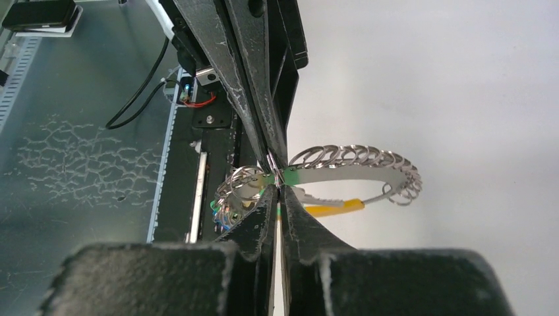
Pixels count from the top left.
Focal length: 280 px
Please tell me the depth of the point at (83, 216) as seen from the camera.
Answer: I'd say 466 mm.
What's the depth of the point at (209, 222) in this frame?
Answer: 450 mm or so.
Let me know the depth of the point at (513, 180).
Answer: I'd estimate 442 mm.
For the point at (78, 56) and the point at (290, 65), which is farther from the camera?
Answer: Farther: the point at (78, 56)
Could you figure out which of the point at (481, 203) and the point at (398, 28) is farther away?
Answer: Farther: the point at (398, 28)
